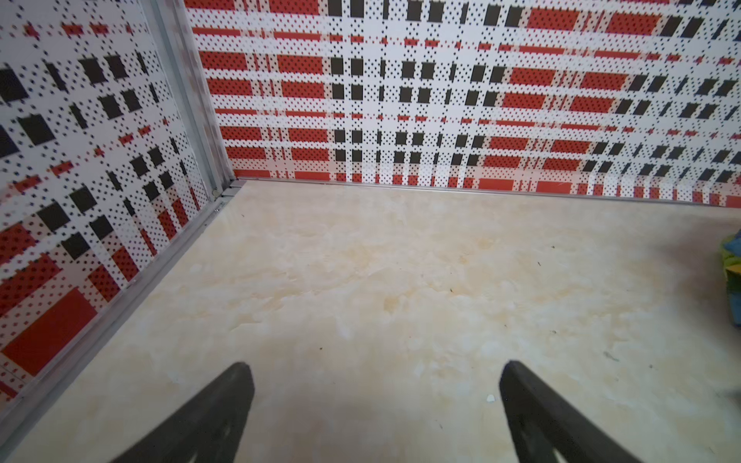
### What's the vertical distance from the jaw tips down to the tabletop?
The tips are 120 millimetres up.

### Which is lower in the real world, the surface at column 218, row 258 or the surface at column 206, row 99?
It's the surface at column 218, row 258.

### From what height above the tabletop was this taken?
It's 217 millimetres up.

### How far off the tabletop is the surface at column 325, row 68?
It's 166 millimetres up.

